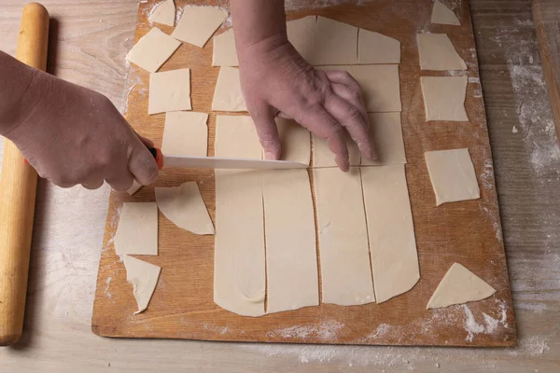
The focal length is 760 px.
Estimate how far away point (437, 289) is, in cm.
96.2
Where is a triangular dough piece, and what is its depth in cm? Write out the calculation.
Position in the image: (459, 288)
Edge pixels: (429, 298), (487, 283)
Apparent size = √((487 - 429)² + (298 - 283)²) = 60 px
True size ≈ 7.5 cm
Depth = focal length · true size / apparent size = 760 · 7.5 / 60 = 95.0 cm
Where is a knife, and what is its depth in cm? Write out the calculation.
Position in the image: (219, 162)
Edge pixels: (152, 155), (307, 166)
Apparent size = √((307 - 152)² + (166 - 155)²) = 155 px
True size ≈ 20.0 cm
Depth = focal length · true size / apparent size = 760 · 20.0 / 155 = 98.1 cm
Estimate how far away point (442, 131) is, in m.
1.045
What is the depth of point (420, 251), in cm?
98.1
